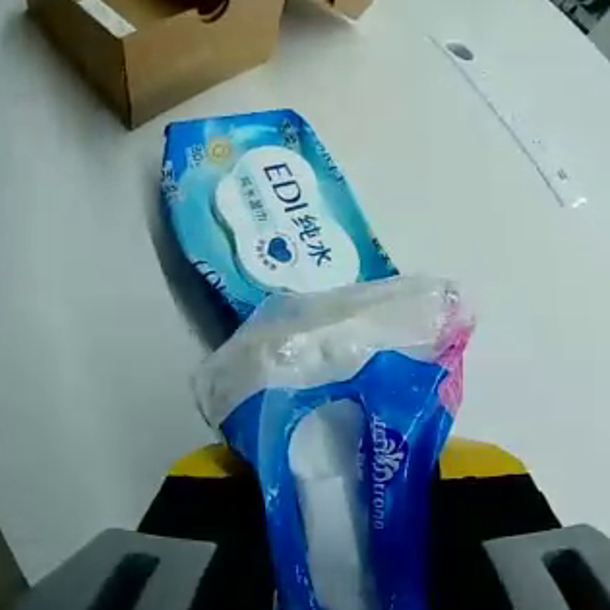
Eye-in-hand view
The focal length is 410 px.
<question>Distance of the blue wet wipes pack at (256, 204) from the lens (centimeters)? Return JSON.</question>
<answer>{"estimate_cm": 24.0}</answer>
